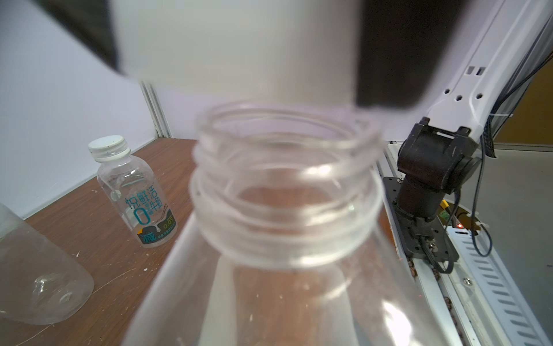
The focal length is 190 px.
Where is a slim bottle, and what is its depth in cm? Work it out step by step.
Pixel: (134, 197)
Edges: (103, 137), (162, 243)
Size in the image = sqrt((162 - 103)^2 + (243 - 137)^2) = 121 px
Physical size ≈ 16.6 cm
Depth = focal length * physical size / size in the image = 190 * 16.6 / 121 = 26.1 cm
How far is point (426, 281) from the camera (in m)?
0.26
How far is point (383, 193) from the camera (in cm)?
38.6
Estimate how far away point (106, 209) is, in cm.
40.2
